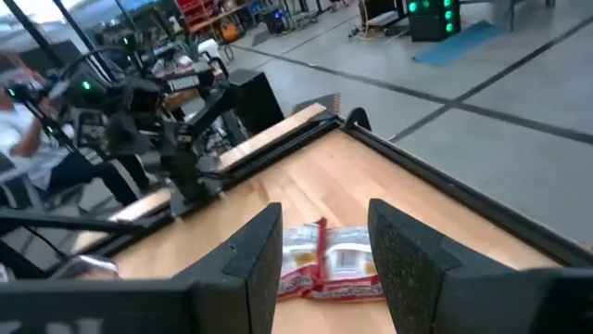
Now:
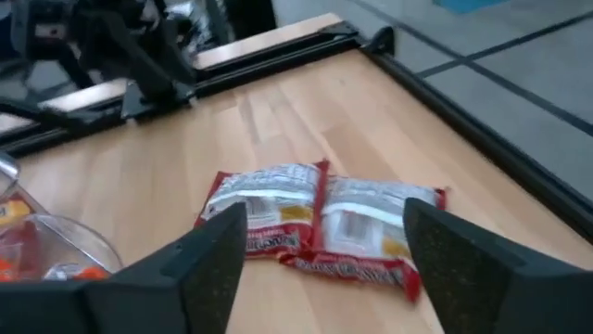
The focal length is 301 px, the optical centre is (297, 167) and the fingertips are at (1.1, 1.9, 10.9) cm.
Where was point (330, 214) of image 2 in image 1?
[329, 255]
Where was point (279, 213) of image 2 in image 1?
[295, 262]
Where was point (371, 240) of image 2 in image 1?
[358, 266]
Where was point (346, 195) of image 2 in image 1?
[339, 239]
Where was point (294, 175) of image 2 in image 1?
[302, 233]
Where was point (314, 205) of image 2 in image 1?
[318, 250]
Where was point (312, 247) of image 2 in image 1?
[320, 279]
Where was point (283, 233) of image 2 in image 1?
[300, 275]
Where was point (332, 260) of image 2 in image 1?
[336, 286]
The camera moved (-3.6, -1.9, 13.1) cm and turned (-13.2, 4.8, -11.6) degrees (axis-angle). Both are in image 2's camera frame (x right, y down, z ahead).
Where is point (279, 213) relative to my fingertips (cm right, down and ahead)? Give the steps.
Match in image 1: (295, 262)
Lens distortion: small
Without the rotation = (295, 262) rotated by (13.2, -4.8, 11.6) degrees = (259, 186)
Disparity in y = 186 - 213 = -27 px
Pixels from centre = 186 - 167 = 19 px
Depth = (focal length * move down - pixels from centre * move ahead) / disparity = (301 * (-1.9) - 19 * 13.1) / (-27) = (-571.9 - 248.9) / (-27) = -820.8 / (-27) = 30.4 cm
Right of the camera = (x - centre x) * depth / focal length = (279 - 297) * 30.4 / 301 = -1.8 cm
Down from the camera = (y - centre y) * depth / focal length = (213 - 167) * 30.4 / 301 = 4.6 cm
Offset = (right, down, depth) - fingertips = (-1.8, 4.6, 30.4) - (1.1, 1.9, 10.9) = (-2.9, 2.7, 19.5) cm
Between the fingers? no
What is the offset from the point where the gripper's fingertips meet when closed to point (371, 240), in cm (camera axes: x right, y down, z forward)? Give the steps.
Match in image 1: (358, 266)
Lens distortion: small
Without the rotation = (358, 266) rotated by (13.2, -4.8, 11.6) degrees = (317, 200)
Disparity in x = 317 - 371 = -54 px
Pixels from centre = 317 - 297 = 20 px
Depth = (focal length * move right - pixels from centre * move ahead) / disparity = (301 * (-3.6) - 20 * 13.1) / (-54) = (-1083.6 - 262) / (-54) = -1345.6 / (-54) = 24.9 cm
Right of the camera = (x - centre x) * depth / focal length = (371 - 297) * 24.9 / 301 = 6.1 cm
Down from the camera = (y - centre y) * depth / focal length = (240 - 167) * 24.9 / 301 = 6.0 cm
Offset = (right, down, depth) - fingertips = (6.1, 6.0, 24.9) - (1.1, 1.9, 10.9) = (5.0, 4.1, 14.0) cm
Between the fingers? no
